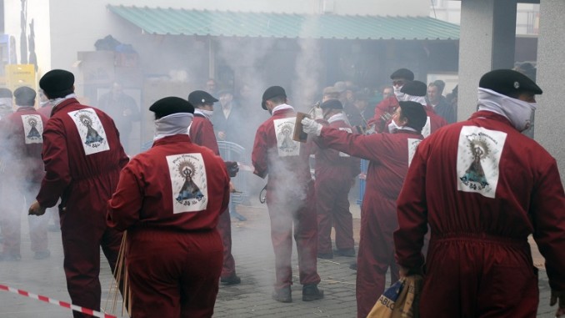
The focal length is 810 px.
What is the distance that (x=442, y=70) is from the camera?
58.4 ft

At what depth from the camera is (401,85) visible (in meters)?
9.43

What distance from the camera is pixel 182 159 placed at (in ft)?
14.9

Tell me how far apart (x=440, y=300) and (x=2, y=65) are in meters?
18.0

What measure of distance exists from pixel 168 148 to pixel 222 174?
14.3 inches

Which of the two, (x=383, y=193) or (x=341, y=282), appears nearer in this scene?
(x=383, y=193)

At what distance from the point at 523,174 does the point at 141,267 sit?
2087 mm

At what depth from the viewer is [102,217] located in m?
5.66

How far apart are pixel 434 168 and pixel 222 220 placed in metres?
4.11

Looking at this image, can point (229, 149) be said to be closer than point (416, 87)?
No

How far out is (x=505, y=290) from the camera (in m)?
3.81

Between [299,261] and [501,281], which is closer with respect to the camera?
[501,281]

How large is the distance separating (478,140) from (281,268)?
3.48 meters

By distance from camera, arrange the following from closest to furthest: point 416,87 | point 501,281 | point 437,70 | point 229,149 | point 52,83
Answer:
1. point 501,281
2. point 52,83
3. point 416,87
4. point 229,149
5. point 437,70

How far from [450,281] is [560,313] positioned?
2.00ft

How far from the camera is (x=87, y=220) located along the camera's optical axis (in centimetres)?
563

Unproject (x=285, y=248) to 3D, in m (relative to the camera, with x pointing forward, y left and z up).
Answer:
(7.29, -0.03, -0.80)

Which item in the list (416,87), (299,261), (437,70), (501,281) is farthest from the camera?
(437,70)

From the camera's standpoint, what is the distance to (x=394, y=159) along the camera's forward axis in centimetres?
614

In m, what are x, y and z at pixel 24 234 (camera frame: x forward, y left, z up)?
(10.94, 3.47, -1.01)

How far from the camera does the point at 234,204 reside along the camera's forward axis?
11961 mm

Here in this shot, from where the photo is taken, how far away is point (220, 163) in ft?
15.6

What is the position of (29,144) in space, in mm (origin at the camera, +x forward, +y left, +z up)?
(8734, 2721, 152)
